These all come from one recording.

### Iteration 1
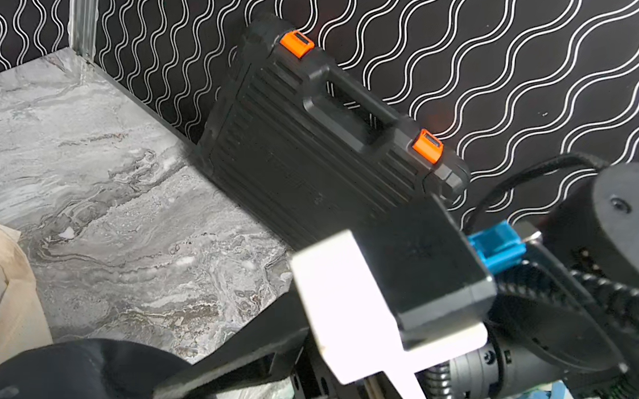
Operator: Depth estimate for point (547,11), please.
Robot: Roughly 48.7 cm from the viewpoint.
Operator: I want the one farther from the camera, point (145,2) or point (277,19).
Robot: Point (145,2) sits farther back.
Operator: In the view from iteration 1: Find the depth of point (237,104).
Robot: Somewhere near 59.1 cm.

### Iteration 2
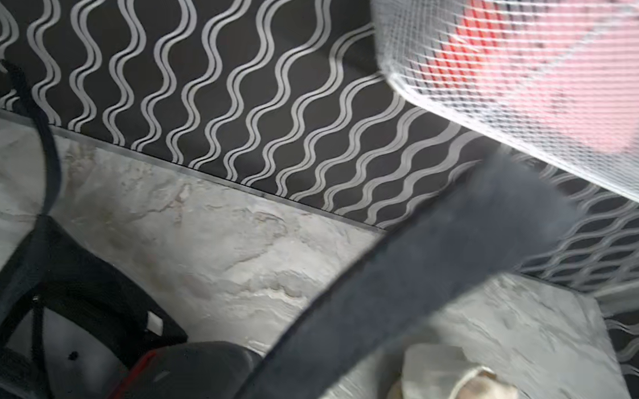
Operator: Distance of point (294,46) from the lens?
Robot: The camera is 39.8 cm from point (294,46).

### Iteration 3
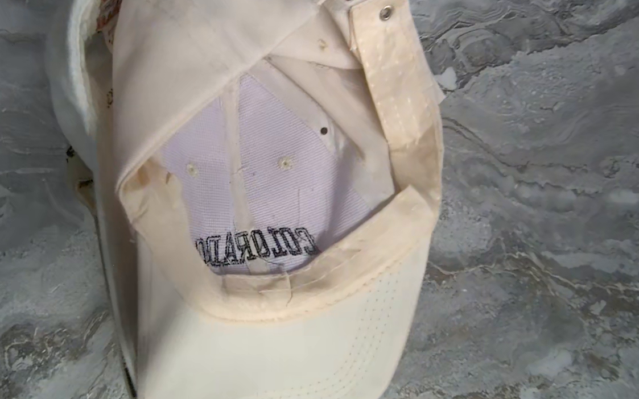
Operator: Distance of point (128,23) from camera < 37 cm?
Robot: yep

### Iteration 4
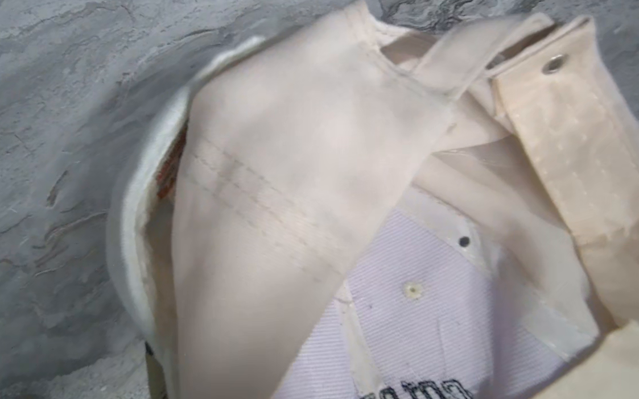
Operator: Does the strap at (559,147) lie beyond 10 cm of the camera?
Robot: yep
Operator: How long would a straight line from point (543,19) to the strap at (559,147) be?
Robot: About 5.5 cm apart.
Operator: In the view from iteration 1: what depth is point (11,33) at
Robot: It's roughly 59.3 cm from the lens.
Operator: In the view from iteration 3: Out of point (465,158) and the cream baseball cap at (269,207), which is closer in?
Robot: The cream baseball cap at (269,207) is closer to the camera.
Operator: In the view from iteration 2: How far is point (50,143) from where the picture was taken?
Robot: Roughly 40.7 cm.
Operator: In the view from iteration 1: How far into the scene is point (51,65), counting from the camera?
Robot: The depth is 65.4 cm.
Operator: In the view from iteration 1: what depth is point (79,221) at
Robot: That's 51.0 cm.
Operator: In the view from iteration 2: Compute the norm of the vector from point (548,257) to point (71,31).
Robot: roughly 81.0 cm
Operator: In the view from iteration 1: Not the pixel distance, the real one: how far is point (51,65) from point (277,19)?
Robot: About 45.6 cm.
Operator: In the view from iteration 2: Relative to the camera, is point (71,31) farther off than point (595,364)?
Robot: nope
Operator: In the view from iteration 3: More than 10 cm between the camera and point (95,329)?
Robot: yep
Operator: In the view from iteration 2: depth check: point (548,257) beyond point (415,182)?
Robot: yep
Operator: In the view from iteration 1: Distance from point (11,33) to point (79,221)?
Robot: About 36.9 cm, straight-line.
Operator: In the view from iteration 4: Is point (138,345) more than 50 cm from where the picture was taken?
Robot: nope
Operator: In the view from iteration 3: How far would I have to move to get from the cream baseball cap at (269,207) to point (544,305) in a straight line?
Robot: That's roughly 23.3 cm.
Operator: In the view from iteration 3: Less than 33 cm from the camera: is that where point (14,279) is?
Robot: yep
